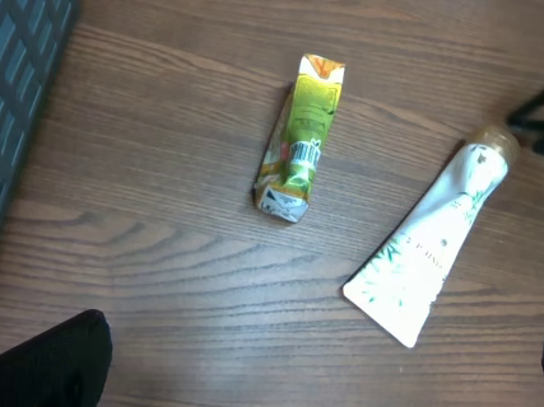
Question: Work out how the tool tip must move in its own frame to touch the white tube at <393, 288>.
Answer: 62 mm right, 159 mm down and 208 mm forward.

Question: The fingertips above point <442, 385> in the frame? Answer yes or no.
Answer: Yes.

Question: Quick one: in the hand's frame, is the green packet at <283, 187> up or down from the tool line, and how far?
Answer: 64 mm down.

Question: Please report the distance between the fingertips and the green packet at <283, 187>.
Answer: About 219 mm.

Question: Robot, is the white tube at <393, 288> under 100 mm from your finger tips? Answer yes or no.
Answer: No

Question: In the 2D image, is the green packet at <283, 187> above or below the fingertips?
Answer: Above.

